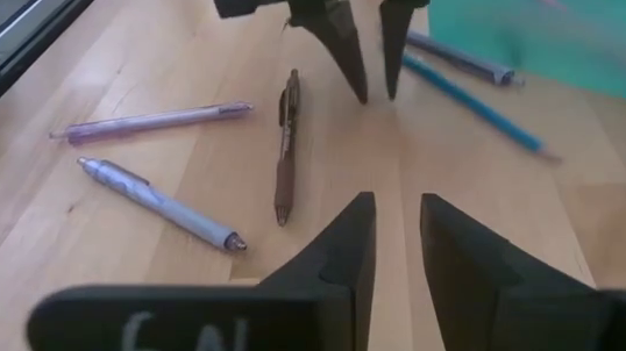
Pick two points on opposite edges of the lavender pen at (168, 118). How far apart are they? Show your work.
True span ~ 15.1 cm
Edge pixels: (52, 138), (251, 105)
Span in the image = sqrt((251 - 52)**2 + (138 - 105)**2) = 202 px
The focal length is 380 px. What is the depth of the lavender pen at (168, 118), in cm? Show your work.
Depth = focal length * true span / span in the image = 380 * 15.1 / 202 = 28.4 cm
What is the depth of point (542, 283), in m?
0.06
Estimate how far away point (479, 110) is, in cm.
27.5
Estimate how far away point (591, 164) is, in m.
0.24
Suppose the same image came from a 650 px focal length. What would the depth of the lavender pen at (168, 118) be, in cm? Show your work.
Depth = focal length * true span / span in the image = 650 * 15.1 / 202 = 48.6 cm
